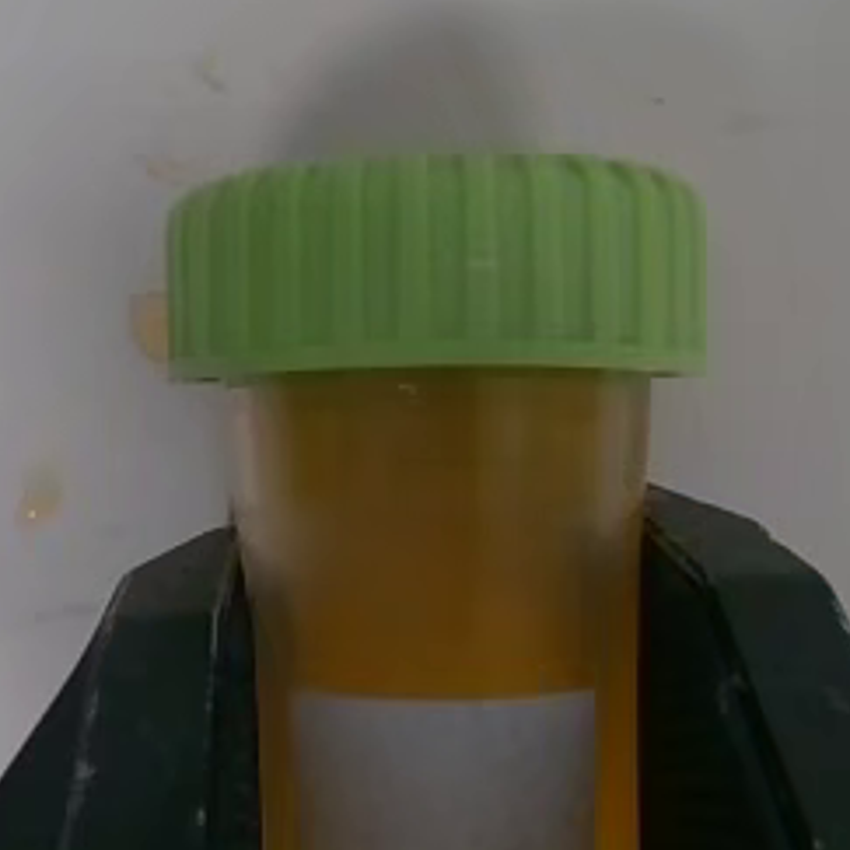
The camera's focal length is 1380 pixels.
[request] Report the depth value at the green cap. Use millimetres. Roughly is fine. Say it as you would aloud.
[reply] seventy-eight millimetres
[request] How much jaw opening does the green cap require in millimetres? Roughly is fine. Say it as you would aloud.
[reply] twelve millimetres
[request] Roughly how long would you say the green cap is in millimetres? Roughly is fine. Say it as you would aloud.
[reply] thirty-three millimetres
